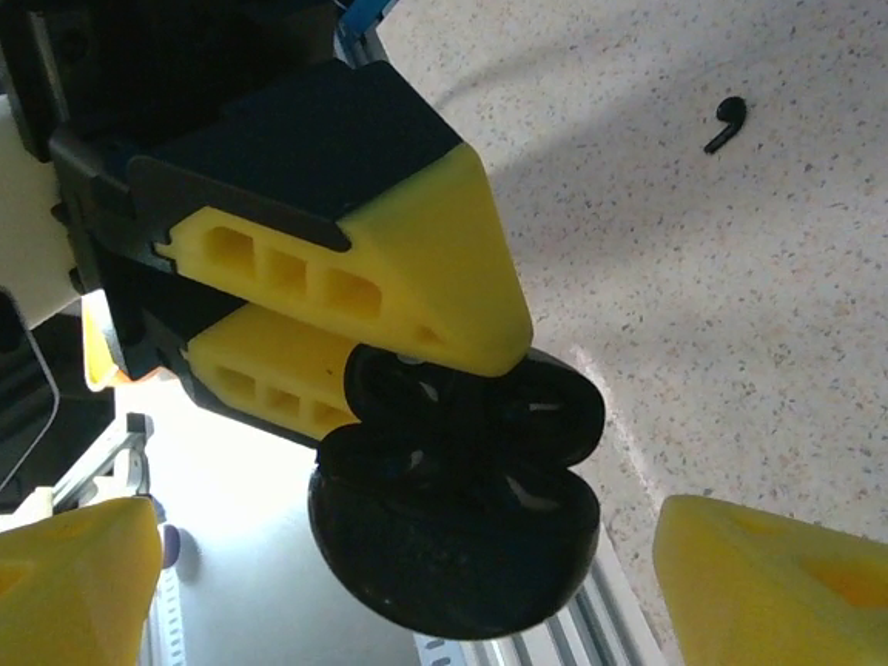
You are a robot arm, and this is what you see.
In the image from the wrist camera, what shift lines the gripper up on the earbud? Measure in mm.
185 millimetres to the right, 14 millimetres up

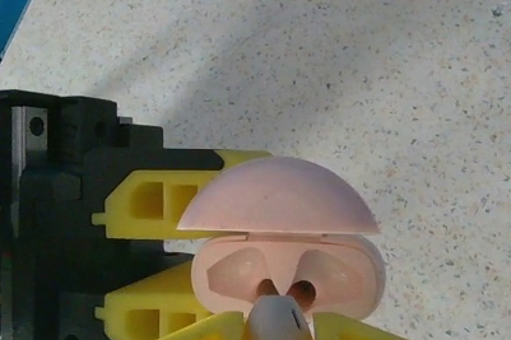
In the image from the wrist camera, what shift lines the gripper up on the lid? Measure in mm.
0 millimetres to the left, 16 millimetres up

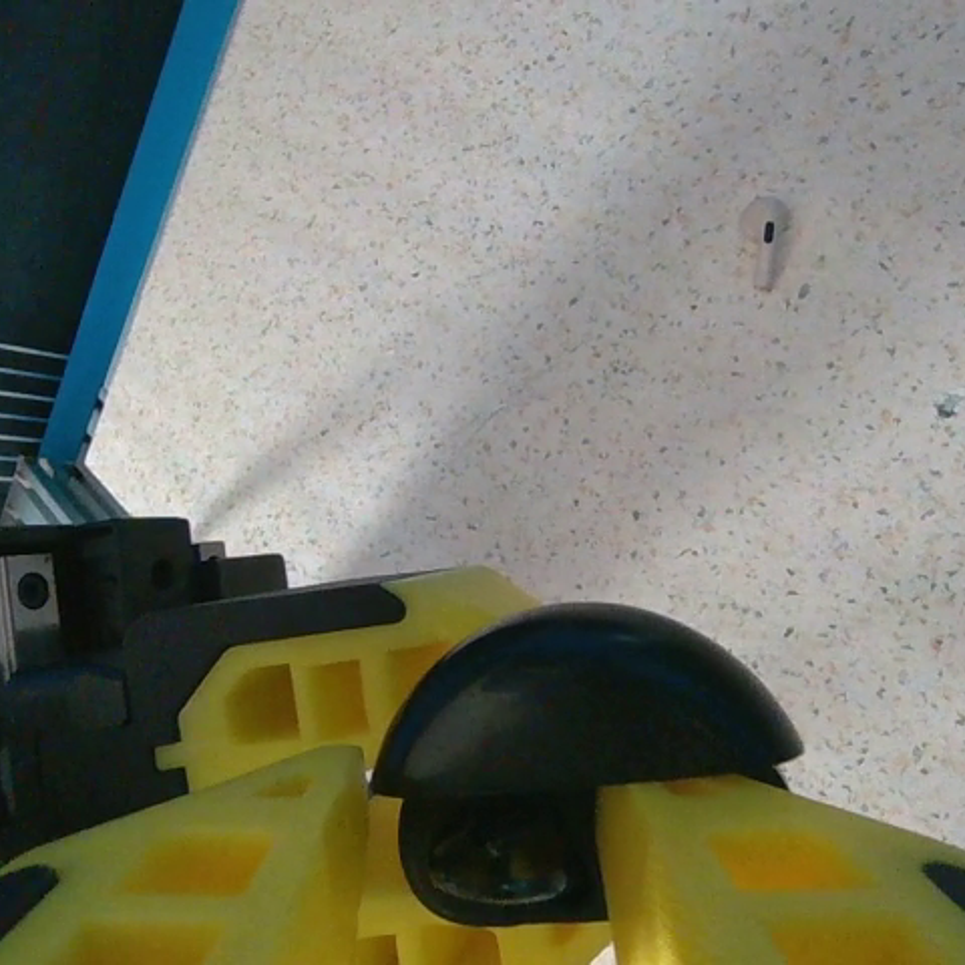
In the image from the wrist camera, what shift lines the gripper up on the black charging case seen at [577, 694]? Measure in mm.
10 millimetres to the right, 19 millimetres up

